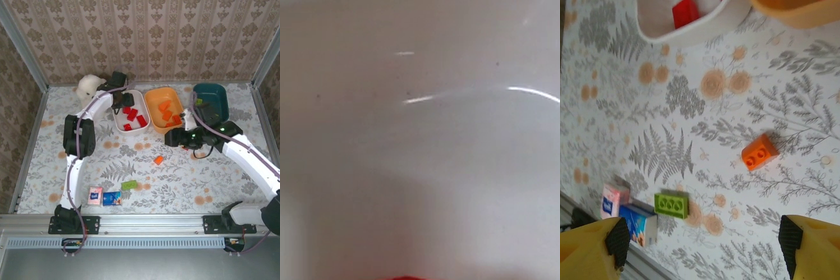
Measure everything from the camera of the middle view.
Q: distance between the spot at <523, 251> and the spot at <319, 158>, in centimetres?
I get 6.3 cm.
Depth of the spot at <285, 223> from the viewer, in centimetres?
Somewhere near 12.8 cm.
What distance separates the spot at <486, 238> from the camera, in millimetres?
140 mm or so.
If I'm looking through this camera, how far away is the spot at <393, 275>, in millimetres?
I'd estimate 134 mm.
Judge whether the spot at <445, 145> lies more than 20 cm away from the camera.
nope
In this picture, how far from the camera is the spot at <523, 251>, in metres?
Roughly 0.142 m.
